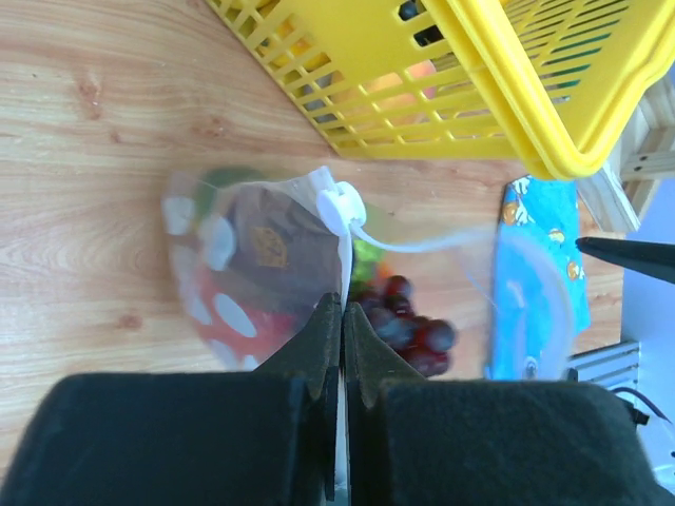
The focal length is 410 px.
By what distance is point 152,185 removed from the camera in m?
0.323

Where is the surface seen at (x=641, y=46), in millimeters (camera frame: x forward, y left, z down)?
(238, -174, -123)

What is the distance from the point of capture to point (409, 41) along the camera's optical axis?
0.213 m

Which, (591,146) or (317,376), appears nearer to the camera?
(317,376)

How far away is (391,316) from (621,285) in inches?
25.53

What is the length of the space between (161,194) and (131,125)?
0.056 meters

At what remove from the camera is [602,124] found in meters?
0.215

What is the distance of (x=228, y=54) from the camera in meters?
0.347

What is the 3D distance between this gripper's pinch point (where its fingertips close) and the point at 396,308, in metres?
0.111

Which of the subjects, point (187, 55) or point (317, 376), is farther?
point (187, 55)

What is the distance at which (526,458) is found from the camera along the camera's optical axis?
30mm

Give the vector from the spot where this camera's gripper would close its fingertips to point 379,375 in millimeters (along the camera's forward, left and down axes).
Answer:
(-69, -8, 5)

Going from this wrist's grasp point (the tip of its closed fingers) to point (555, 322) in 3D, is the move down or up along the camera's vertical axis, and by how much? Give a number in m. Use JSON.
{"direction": "down", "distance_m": 0.077}

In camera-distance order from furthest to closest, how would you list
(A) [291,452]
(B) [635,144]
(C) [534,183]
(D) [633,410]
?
(B) [635,144] > (C) [534,183] > (D) [633,410] > (A) [291,452]

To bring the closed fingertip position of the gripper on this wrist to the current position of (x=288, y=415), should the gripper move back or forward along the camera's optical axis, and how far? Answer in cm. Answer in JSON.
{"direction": "back", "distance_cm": 11.4}

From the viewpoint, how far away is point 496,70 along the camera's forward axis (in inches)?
6.98

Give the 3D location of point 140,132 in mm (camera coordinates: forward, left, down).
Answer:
(317, 158, -97)

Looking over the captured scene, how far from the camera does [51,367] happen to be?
29.7 centimetres

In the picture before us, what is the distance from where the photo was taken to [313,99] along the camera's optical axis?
336 mm

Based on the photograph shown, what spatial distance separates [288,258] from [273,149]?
23.0 cm

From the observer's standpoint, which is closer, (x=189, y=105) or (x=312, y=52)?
(x=312, y=52)

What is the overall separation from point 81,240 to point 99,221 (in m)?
0.019

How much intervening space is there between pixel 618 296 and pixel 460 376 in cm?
39.0

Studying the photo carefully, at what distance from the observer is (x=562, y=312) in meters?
0.611

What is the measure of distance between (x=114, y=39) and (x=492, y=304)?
484 millimetres

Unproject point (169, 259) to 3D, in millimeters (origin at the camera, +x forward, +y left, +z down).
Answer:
(333, 142, 2)

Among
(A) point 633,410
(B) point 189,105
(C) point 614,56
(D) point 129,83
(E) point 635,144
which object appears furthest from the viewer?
(E) point 635,144
